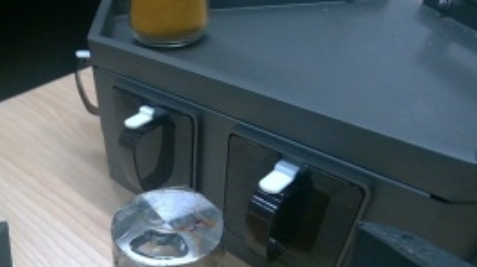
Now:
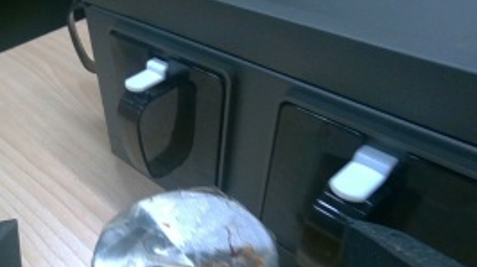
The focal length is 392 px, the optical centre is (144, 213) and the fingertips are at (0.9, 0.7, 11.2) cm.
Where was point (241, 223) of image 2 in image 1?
[201, 205]
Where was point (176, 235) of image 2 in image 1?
[162, 213]
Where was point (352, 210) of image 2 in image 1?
[272, 199]
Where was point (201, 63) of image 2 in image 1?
[177, 109]
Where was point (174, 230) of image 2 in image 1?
[161, 210]
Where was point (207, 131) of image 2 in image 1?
[183, 156]
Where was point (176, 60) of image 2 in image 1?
[160, 106]
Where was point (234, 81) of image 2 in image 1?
[199, 121]
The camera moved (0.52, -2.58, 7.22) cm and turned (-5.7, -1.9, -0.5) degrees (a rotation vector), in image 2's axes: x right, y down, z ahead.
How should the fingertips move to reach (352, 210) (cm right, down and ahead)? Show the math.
Same point in image 1: (272, 199)
Lens distortion: small
With the camera's turn undone = (272, 199) rotated by (5.7, 1.9, 0.5) degrees = (288, 160)
Shift in x = 288 - 352 = -64 px
Pixels from centre = 288 - 144 = 144 px
Depth = (focal length * move right - pixels from centre * move ahead) / shift = (392 * 0.52 - 144 * 7.22) / (-64) = (203.84 - 1039.68) / (-64) = -835.84 / (-64) = 13.1 cm
Right of the camera = (x - centre x) * depth / focal length = (352 - 144) * 13.1 / 392 = 7.0 cm
Down from the camera = (y - centre y) * depth / focal length = (210 - 213) * 13.1 / 392 = -0.1 cm
Offset = (right, down, depth) - fingertips = (7.0, -0.1, 13.1) - (0.9, 0.7, 11.2) = (6.1, -0.8, 1.9) cm
Between the fingers? no
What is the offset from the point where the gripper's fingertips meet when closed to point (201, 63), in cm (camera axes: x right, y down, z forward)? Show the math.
Same point in image 1: (177, 109)
Lens distortion: small
With the camera's turn undone = (177, 109) rotated by (5.7, 1.9, 0.5) degrees = (193, 66)
Shift in x = 193 - 201 = -8 px, too small to triangulate
Depth: about 19.9 cm
Right of the camera = (x - centre x) * depth / focal length = (201 - 144) * 19.9 / 392 = 2.9 cm
Down from the camera = (y - centre y) * depth / focal length = (63 - 213) * 19.9 / 392 = -7.6 cm
Offset = (right, down, depth) - fingertips = (2.9, -7.6, 19.9) - (0.9, 0.7, 11.2) = (2.0, -8.3, 8.7) cm
Between the fingers? no
